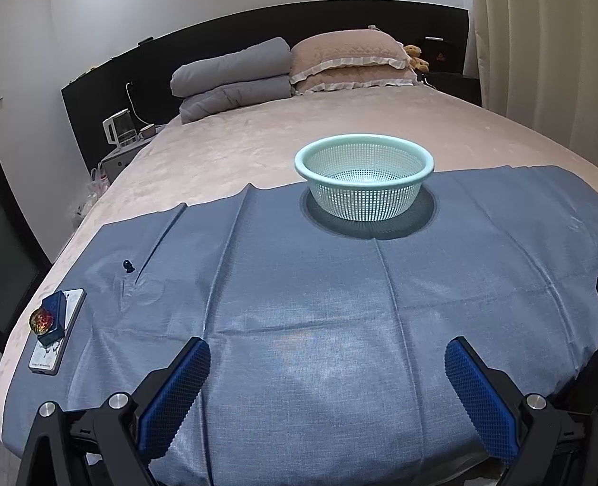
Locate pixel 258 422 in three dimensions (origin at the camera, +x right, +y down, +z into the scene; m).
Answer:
(-0.040, 0.162, 0.230)

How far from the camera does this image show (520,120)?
1.210 metres

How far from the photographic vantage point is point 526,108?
3.715 feet

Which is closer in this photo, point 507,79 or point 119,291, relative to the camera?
point 119,291

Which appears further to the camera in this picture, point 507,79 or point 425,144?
point 507,79

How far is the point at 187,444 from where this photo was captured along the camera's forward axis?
21.8 cm

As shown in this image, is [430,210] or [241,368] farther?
[430,210]

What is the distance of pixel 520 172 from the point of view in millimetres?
464

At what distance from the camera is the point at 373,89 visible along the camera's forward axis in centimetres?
129.6

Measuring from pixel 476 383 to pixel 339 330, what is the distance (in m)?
0.212

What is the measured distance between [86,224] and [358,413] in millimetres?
763

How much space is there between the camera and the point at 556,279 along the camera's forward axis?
26.4 centimetres

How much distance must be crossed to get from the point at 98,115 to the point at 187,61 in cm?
79.2

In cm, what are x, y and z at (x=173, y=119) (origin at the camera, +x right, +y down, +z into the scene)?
(-73.9, -71.5, 149.0)

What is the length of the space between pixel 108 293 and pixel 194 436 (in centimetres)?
27.4

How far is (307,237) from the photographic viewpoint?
0.404 m

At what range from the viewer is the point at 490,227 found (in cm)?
36.2

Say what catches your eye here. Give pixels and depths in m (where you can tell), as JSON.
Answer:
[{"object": "kettle", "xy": [120, 128], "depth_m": 1.494}, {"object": "red-gold ornament", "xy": [42, 320]}, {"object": "small dark stud", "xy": [128, 265], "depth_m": 0.413}, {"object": "pale green mesh basket", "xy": [365, 181]}, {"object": "blue cloth", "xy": [327, 309], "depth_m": 0.305}]
